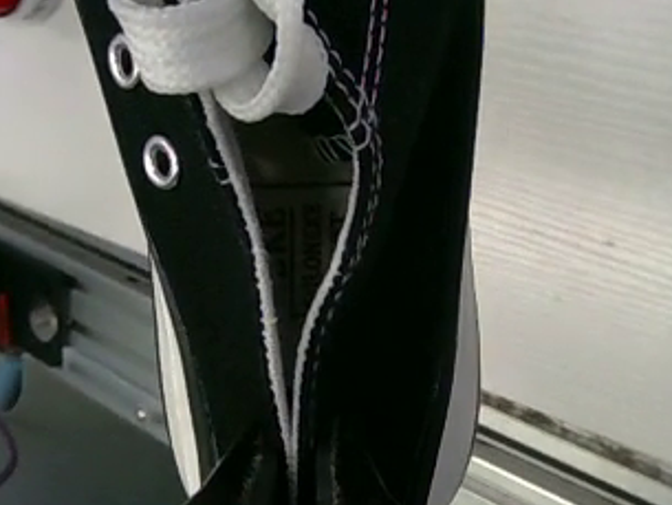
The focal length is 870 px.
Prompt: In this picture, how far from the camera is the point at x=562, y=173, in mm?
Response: Approx. 344 millimeters.

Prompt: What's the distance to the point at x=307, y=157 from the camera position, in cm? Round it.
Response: Approx. 12 centimeters.

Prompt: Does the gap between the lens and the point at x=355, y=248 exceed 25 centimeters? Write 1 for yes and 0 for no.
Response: 0

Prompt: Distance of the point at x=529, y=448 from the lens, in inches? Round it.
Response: Approx. 15 inches.

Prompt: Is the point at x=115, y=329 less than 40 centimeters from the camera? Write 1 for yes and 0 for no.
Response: 0

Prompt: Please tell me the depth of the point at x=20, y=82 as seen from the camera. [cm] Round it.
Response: Approx. 59 centimeters.

